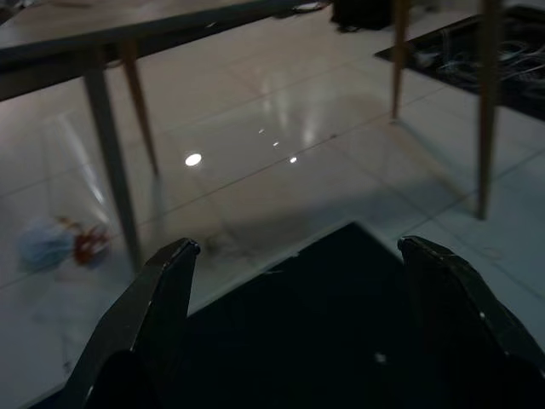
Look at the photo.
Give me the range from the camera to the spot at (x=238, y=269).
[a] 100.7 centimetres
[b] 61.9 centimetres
[a] 100.7 centimetres
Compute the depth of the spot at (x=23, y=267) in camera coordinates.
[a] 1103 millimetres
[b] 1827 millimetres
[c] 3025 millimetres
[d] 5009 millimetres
[a] 1103 millimetres
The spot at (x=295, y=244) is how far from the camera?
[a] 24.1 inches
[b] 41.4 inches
[b] 41.4 inches
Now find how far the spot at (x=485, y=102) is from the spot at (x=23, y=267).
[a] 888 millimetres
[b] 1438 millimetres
[b] 1438 millimetres
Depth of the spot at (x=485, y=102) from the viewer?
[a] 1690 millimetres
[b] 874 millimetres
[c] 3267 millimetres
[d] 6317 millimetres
[b] 874 millimetres
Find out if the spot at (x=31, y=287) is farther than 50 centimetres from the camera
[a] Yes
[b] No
[a] Yes
